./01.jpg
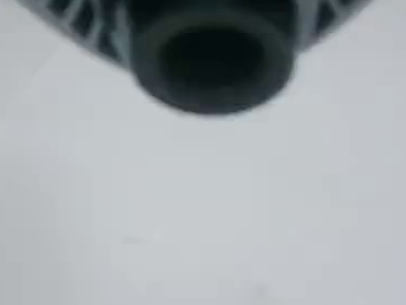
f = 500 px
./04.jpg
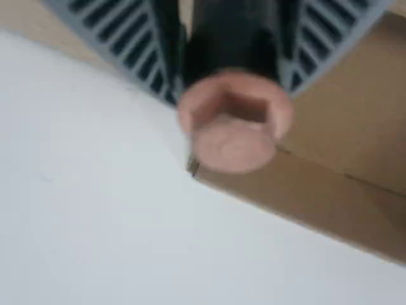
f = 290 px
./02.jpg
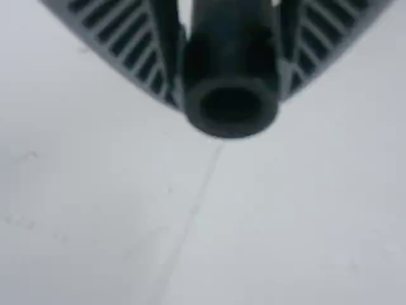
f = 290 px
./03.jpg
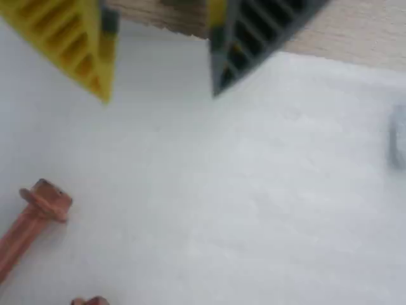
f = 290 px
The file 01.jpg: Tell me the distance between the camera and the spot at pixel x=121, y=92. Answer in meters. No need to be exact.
About 0.17 m
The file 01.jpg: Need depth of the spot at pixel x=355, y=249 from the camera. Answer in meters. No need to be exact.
About 0.21 m
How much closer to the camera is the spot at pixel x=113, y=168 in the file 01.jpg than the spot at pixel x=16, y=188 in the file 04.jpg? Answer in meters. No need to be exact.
0.19 m
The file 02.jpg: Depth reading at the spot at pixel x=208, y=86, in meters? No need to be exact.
About 0.07 m
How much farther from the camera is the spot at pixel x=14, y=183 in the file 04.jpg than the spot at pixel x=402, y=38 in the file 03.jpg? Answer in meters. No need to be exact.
0.19 m
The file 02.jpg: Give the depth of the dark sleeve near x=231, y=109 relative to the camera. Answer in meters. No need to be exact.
About 0.09 m
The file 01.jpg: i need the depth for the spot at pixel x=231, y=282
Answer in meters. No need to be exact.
About 0.22 m
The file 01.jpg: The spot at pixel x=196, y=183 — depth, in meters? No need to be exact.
About 0.19 m
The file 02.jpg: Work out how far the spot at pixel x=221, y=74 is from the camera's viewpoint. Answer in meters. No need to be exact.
About 0.07 m
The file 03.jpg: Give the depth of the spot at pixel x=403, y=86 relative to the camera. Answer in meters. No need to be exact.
About 0.19 m
